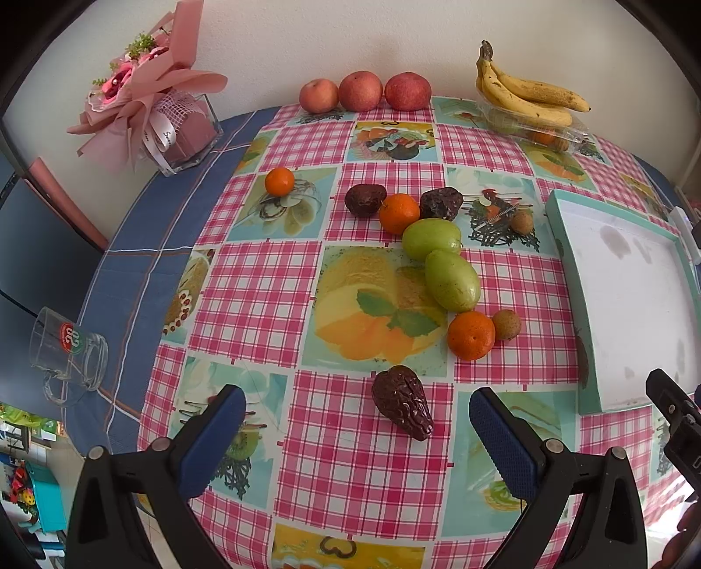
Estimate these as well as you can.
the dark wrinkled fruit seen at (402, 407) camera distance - 16.3 centimetres
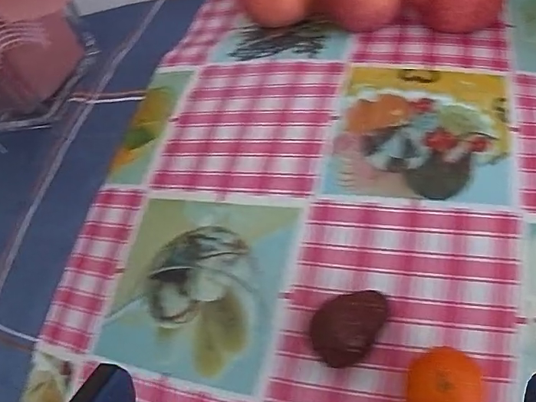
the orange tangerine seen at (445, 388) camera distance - 19.1 centimetres
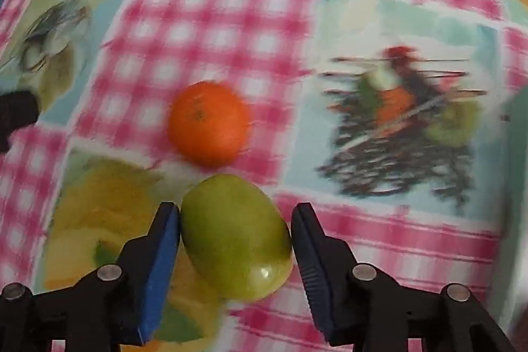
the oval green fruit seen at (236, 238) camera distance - 9.8 centimetres
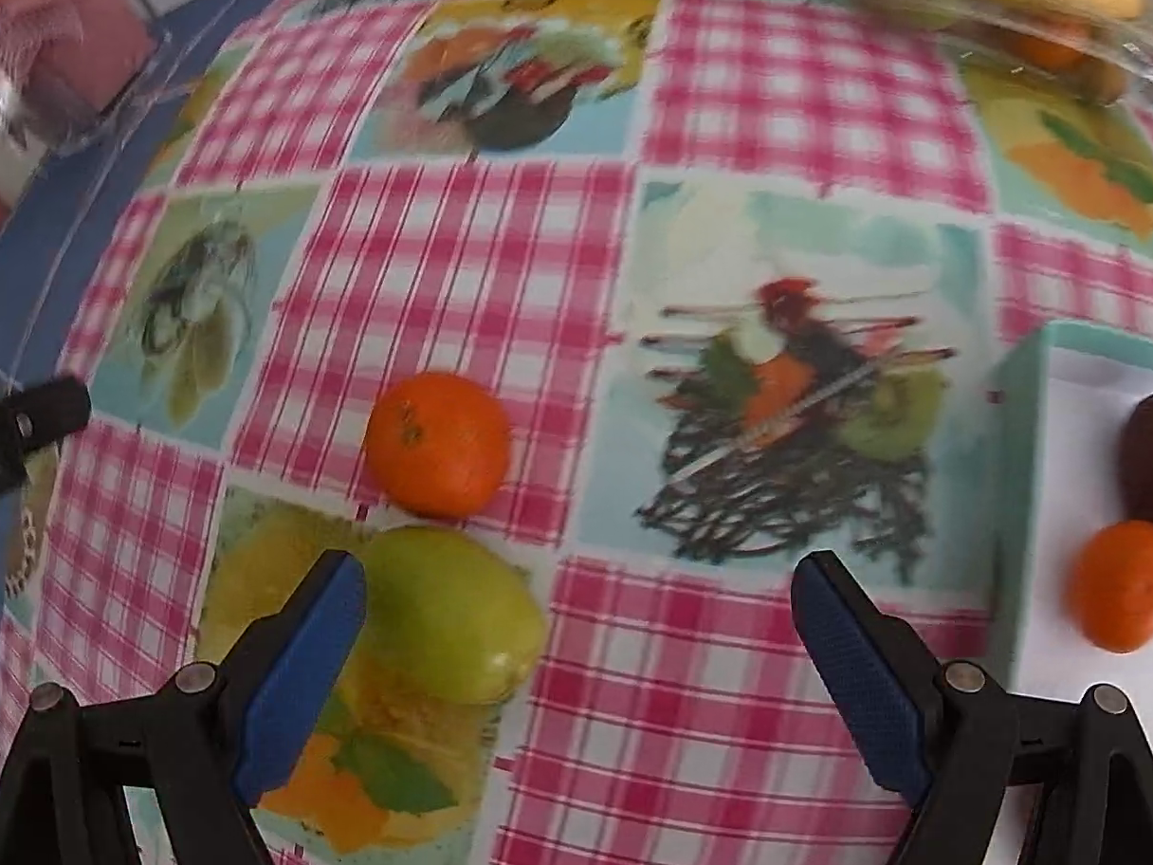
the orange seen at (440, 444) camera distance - 13.7 centimetres
